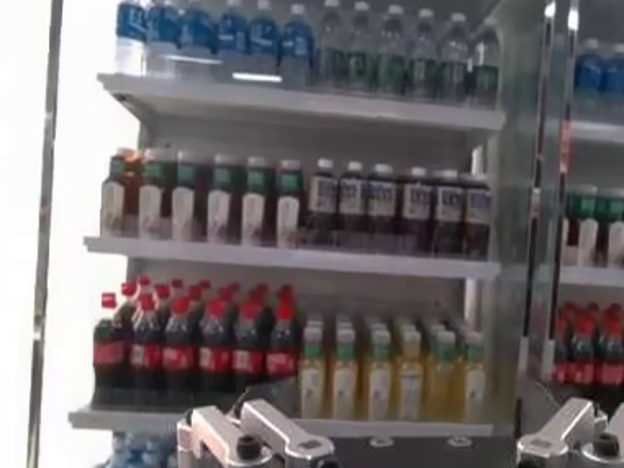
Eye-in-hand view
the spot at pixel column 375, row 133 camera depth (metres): 1.4
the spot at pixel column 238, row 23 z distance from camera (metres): 1.2
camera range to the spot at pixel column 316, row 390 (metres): 1.2
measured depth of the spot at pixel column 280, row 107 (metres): 1.2
